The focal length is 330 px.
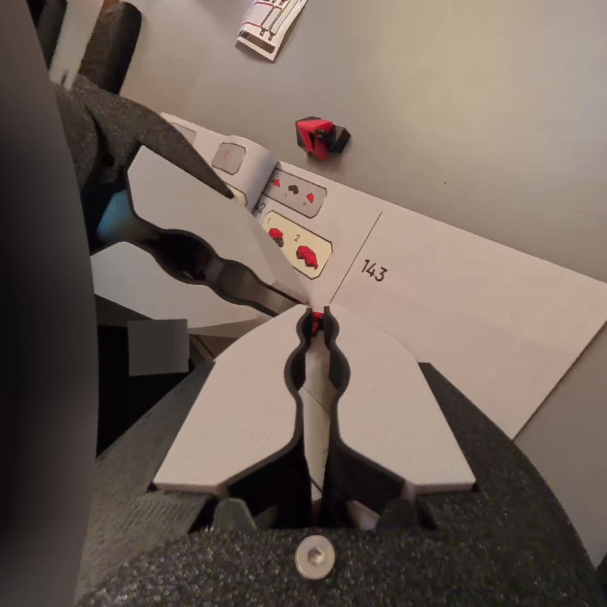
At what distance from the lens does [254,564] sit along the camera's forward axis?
0.046 metres

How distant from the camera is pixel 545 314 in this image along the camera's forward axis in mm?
101

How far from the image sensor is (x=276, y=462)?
66mm

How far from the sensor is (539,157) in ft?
0.370

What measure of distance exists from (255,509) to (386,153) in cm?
15.1

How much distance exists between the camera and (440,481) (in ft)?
0.199

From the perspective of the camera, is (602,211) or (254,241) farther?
(254,241)

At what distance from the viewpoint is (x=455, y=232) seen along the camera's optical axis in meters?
0.125

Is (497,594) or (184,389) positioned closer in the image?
(497,594)

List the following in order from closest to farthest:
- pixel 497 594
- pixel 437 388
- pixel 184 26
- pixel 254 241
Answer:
pixel 497 594 < pixel 437 388 < pixel 254 241 < pixel 184 26

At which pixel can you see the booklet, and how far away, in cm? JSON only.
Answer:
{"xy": [459, 320], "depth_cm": 11.7}

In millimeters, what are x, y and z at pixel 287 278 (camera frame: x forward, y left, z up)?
(156, 7, 11)

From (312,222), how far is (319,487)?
12.8cm

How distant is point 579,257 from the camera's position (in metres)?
0.099

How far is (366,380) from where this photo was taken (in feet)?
0.284

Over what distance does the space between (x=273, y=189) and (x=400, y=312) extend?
0.113 metres

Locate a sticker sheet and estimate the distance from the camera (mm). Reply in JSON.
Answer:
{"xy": [277, 15], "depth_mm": 232}

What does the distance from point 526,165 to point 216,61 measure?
265 mm

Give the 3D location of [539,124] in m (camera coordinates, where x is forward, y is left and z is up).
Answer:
(0.116, -0.083, 0.062)
